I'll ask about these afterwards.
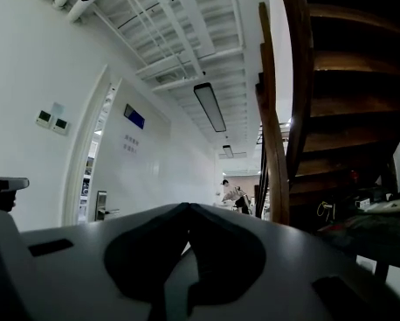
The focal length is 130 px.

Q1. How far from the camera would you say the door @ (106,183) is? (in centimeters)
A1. 76.2

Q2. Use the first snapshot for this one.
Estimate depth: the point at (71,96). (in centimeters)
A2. 55.8

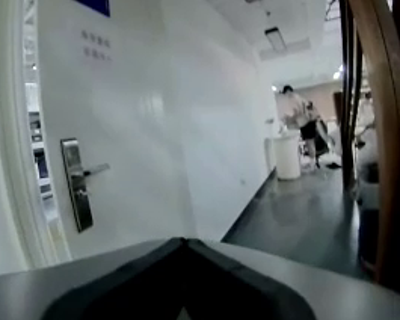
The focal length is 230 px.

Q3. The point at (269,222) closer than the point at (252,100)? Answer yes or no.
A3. Yes

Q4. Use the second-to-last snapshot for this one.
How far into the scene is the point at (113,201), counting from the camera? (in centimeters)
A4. 81.6

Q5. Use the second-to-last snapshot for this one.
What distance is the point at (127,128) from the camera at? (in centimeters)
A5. 95.6

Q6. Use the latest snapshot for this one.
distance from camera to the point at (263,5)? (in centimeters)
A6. 245.5

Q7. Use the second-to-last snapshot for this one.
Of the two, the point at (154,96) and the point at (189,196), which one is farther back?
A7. point at (189,196)

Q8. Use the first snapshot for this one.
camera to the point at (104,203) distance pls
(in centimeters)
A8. 73.6

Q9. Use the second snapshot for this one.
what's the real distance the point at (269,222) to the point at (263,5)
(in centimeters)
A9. 261.2

